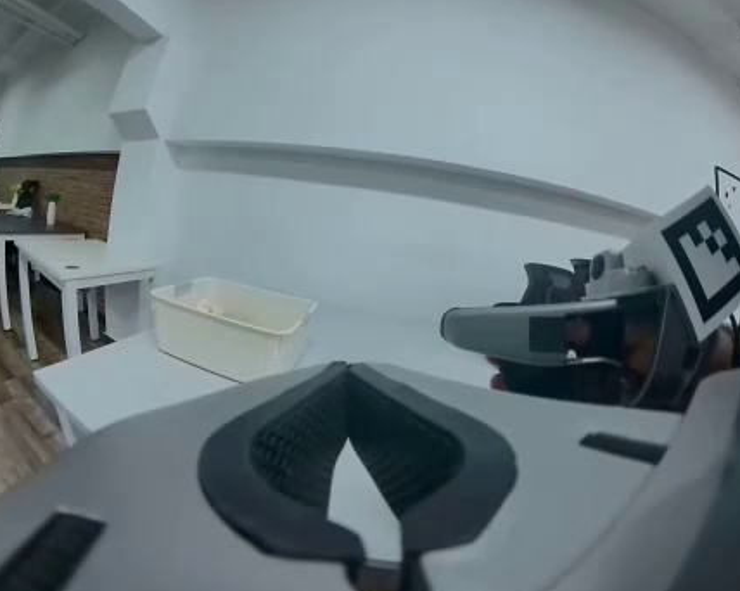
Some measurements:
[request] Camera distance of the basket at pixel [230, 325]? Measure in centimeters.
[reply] Maybe 49.2 cm.
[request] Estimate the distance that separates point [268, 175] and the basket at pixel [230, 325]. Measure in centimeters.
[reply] roughly 108.1 cm
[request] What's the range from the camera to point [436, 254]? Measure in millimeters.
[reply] It's roughly 1283 mm from the lens.
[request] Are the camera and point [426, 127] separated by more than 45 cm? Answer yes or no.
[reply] Yes
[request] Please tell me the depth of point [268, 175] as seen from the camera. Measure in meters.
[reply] Looks like 1.255 m.
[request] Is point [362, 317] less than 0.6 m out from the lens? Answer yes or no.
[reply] No
